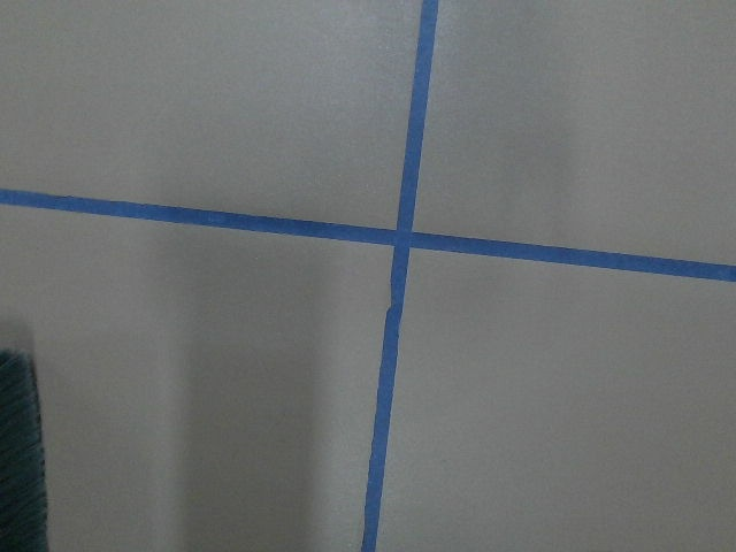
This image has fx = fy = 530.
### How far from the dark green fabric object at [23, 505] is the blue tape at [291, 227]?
25.2 cm.

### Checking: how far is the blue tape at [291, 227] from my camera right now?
33.7 cm.

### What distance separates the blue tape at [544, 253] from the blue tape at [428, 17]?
16.3 cm.

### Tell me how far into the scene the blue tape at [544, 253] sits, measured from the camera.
33.3 cm.

